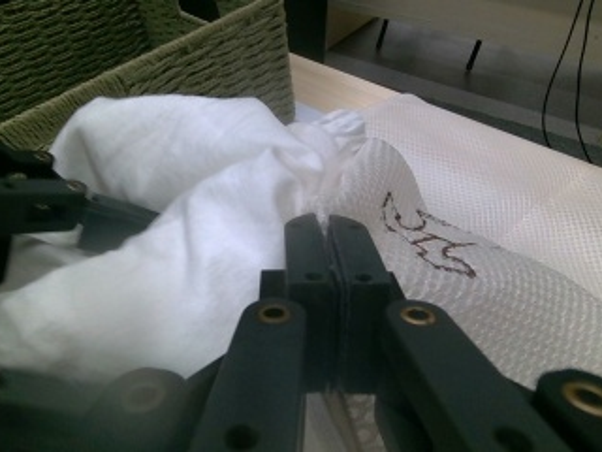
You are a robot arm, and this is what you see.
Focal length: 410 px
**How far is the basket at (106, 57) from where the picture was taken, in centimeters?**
48.2 centimeters or so.

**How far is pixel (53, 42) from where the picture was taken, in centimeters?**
43.2 centimeters or so.

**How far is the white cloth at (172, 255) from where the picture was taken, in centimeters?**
12.2 centimeters or so.

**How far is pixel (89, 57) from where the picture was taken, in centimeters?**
46.7 centimeters or so.

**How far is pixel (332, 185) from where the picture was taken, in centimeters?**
14.0 centimeters or so.

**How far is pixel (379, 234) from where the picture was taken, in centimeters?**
15.6 centimeters or so.

